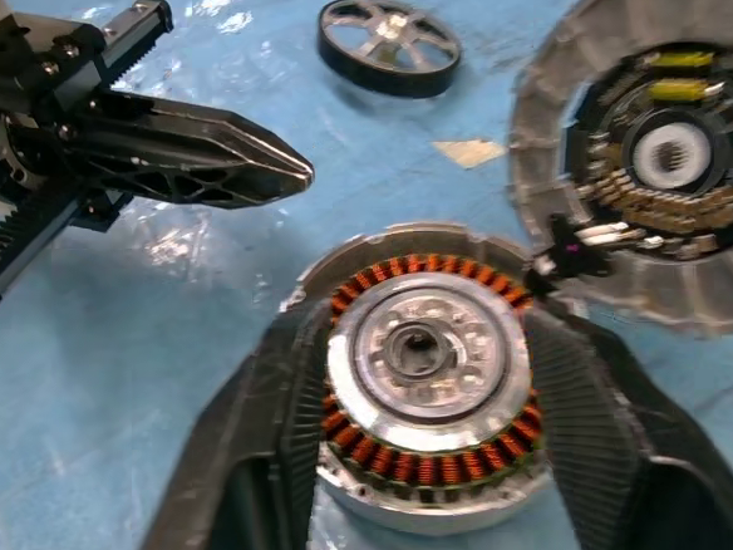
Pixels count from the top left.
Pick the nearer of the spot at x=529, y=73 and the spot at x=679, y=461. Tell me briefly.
The spot at x=679, y=461, by the look of it.

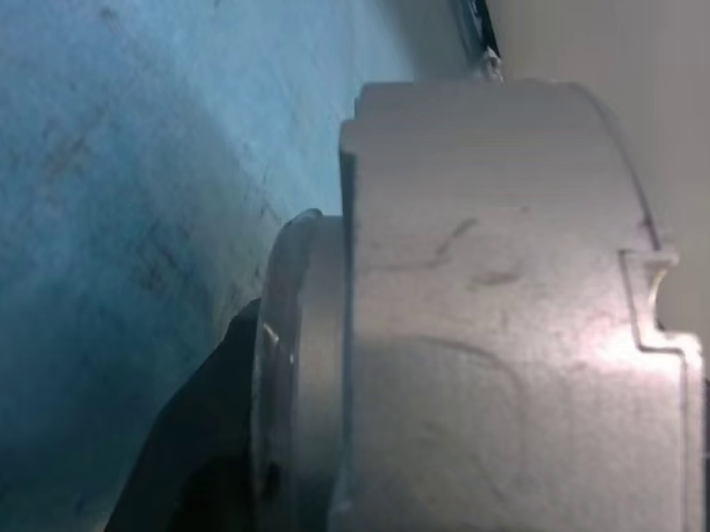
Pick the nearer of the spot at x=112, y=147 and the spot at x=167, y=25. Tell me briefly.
The spot at x=112, y=147, by the look of it.

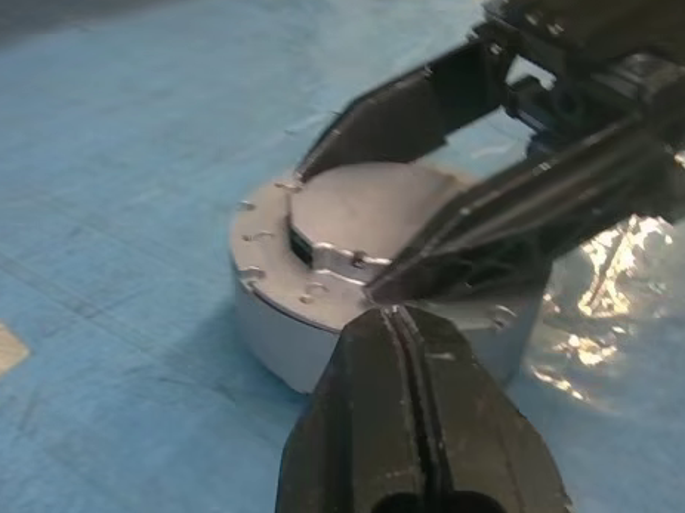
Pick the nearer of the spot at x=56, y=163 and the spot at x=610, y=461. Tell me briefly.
The spot at x=610, y=461, by the look of it.

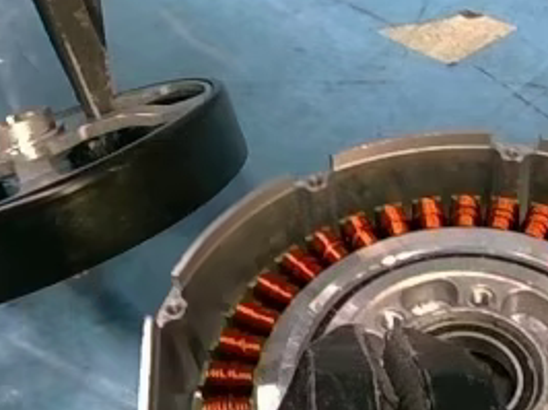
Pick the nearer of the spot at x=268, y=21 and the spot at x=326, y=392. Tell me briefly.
The spot at x=326, y=392, by the look of it.

